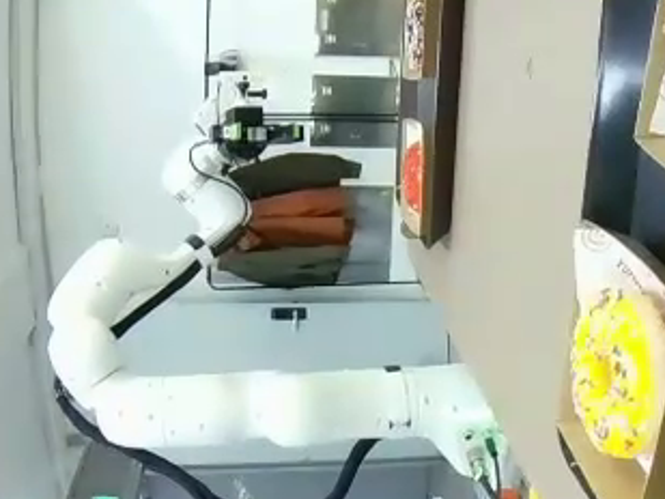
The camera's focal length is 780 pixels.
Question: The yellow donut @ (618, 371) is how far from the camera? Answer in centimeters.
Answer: 38.9 centimeters

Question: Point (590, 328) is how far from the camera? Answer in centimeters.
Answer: 42.2 centimeters

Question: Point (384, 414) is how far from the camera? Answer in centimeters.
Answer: 115.4 centimeters

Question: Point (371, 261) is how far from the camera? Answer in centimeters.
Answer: 465.5 centimeters

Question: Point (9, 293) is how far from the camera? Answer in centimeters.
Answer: 396.1 centimeters

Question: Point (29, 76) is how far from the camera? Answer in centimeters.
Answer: 407.1 centimeters

